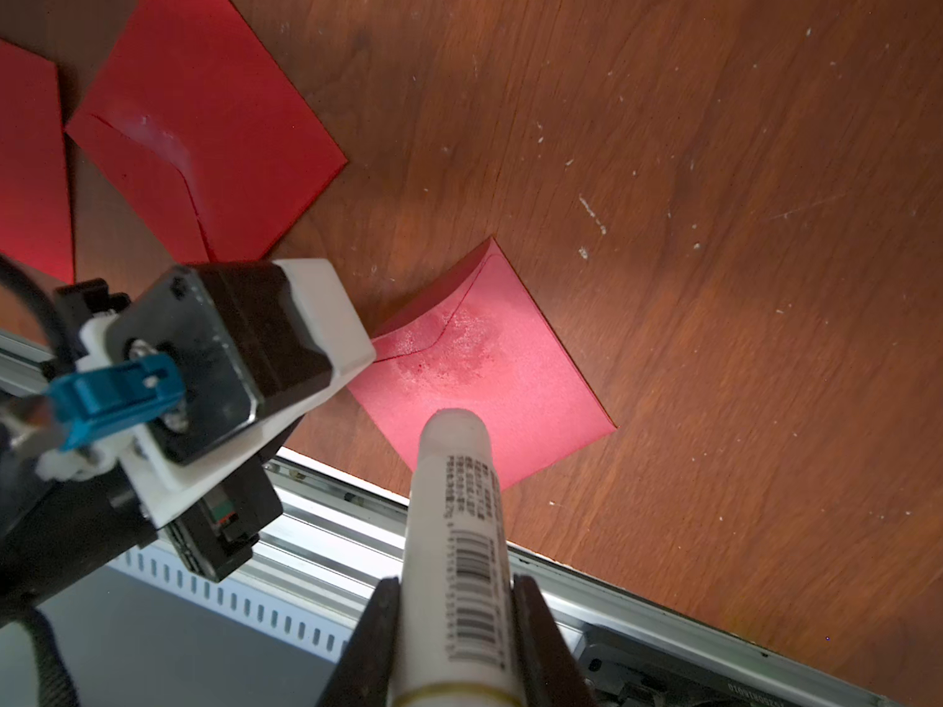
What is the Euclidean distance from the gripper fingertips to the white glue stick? I estimate 3.0 centimetres.
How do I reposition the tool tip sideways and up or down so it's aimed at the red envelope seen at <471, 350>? Correction is 0.3 centimetres to the right and 0.1 centimetres up.
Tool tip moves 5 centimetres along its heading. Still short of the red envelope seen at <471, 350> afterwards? yes
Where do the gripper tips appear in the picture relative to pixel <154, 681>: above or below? The gripper tips appear above pixel <154, 681> in the picture.
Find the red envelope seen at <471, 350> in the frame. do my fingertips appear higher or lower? In the frame, the fingertips appear lower than the red envelope seen at <471, 350>.
